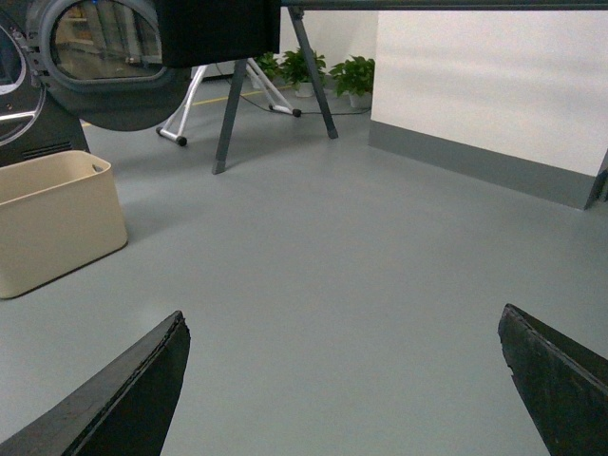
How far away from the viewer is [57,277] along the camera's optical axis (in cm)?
96.4

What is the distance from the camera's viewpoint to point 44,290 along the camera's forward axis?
919 mm

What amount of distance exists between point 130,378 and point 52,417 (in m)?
0.013

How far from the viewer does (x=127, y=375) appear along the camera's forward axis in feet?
0.241

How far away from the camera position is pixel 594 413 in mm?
70

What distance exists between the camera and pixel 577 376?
0.073m

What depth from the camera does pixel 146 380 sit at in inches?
3.03

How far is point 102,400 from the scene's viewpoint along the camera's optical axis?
6.7 centimetres

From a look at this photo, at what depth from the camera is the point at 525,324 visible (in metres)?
0.089

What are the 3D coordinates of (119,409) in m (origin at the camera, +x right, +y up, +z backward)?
(-0.034, -0.032, -0.069)

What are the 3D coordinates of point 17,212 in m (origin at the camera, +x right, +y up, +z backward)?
(-0.652, 0.046, -0.852)

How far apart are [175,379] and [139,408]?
15 millimetres

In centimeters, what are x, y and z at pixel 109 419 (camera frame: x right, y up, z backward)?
(-3.4, -3.3, -6.6)

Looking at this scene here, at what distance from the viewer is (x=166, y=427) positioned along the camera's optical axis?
3.46 inches
